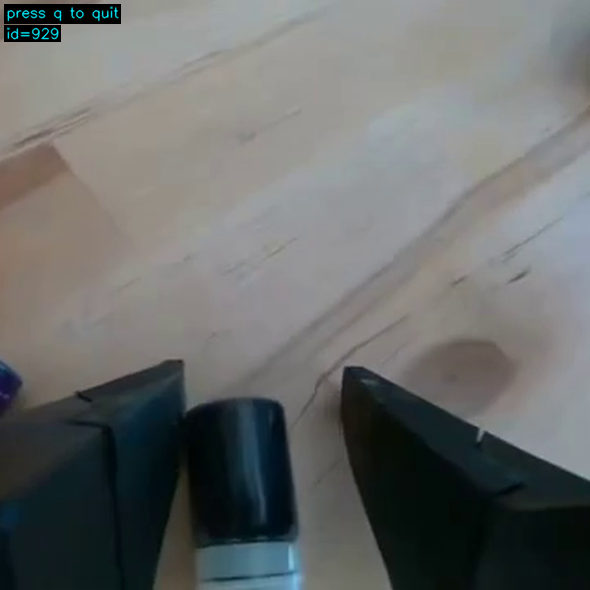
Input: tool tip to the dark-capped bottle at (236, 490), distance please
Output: 28 mm.
